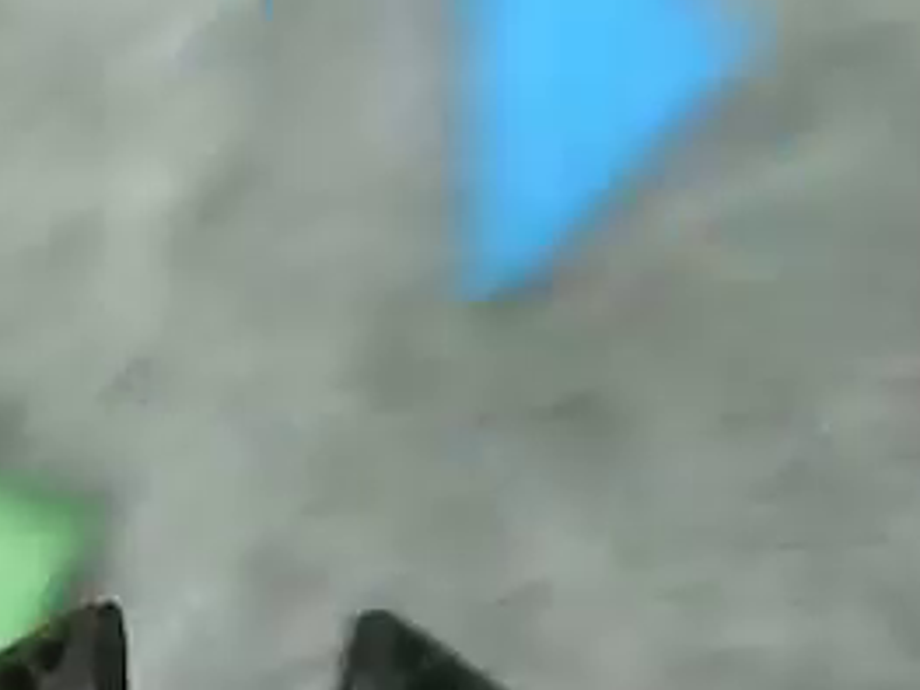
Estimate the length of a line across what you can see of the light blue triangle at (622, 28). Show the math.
Actual span: about 3.1 cm
Edges: (449, 34), (750, 25)
Span in pixels = sqrt((750 - 449)^2 + (34 - 25)^2) = 301 px
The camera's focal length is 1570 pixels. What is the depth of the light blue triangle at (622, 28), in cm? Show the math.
Depth = focal length * actual span / span in pixels = 1570 * 3.1 / 301 = 16.2 cm
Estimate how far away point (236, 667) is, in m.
0.169
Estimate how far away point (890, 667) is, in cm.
17.3
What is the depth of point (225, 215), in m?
0.158
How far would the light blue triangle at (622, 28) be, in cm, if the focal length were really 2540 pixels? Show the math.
Depth = focal length * actual span / span in pixels = 2540 * 3.1 / 301 = 26.2 cm
